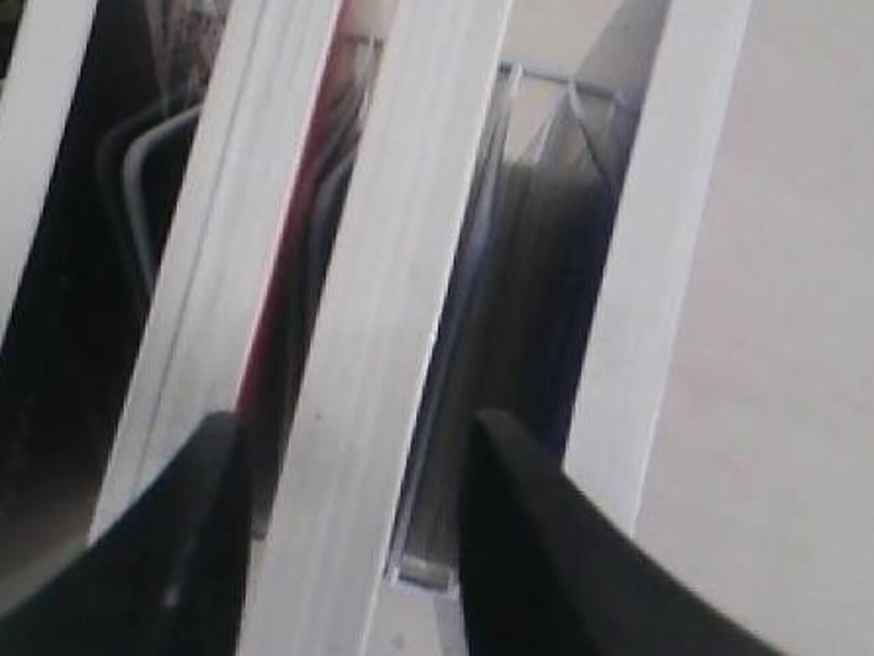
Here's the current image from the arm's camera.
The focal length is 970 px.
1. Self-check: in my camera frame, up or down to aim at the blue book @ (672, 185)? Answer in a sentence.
For the jaws to point directly at the blue book @ (672, 185), the camera frame direction is up.
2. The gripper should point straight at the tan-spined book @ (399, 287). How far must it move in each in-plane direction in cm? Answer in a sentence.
The planar move that aligns the end effector with the tan-spined book @ (399, 287) is 0.6 centimeters to the right and 1.3 centimeters up.
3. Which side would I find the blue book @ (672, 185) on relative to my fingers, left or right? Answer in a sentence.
To line up with the blue book @ (672, 185), the gripper must shift right.
